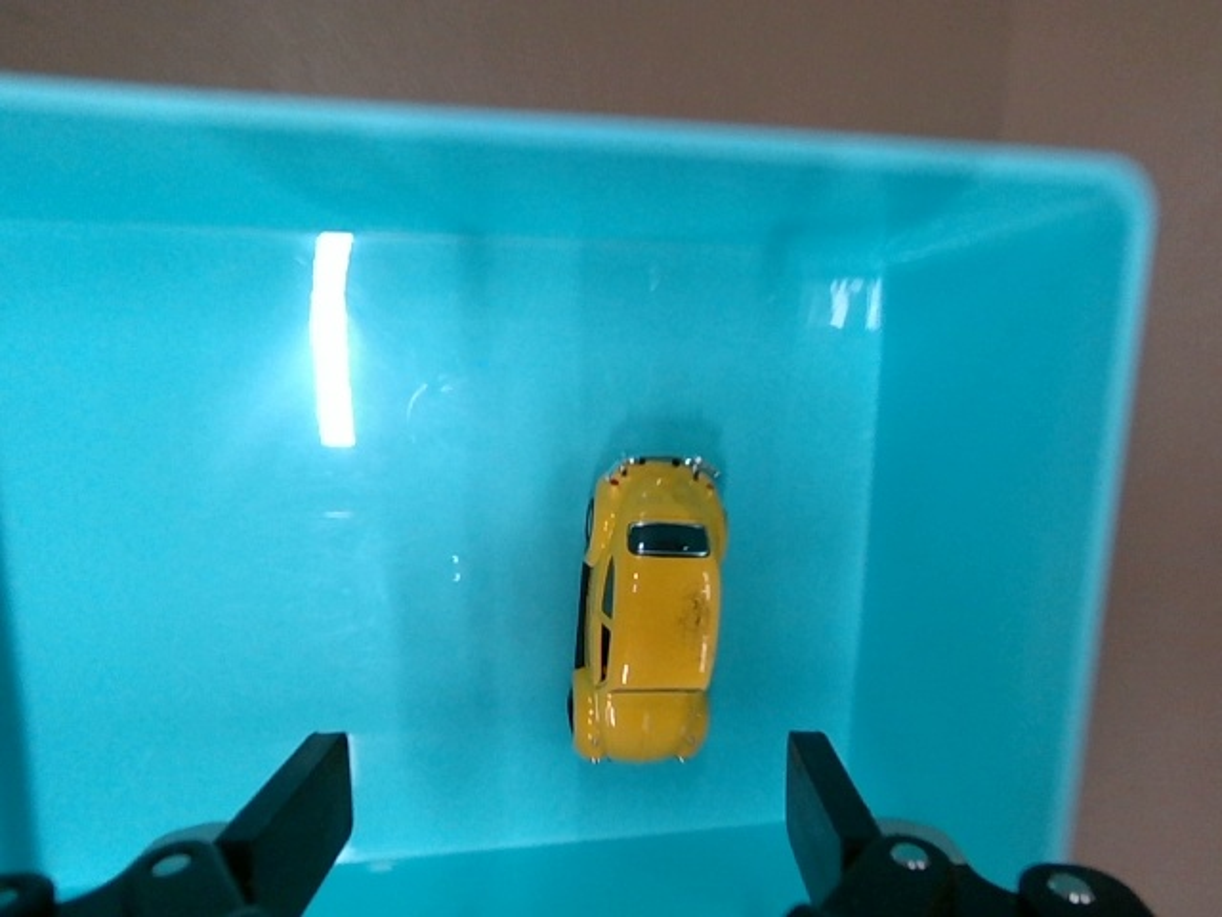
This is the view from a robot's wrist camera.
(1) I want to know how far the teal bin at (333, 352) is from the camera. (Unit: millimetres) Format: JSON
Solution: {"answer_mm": 222}
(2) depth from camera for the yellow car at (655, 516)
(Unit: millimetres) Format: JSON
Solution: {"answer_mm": 207}
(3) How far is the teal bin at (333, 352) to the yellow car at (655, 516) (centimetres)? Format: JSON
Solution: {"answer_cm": 10.9}
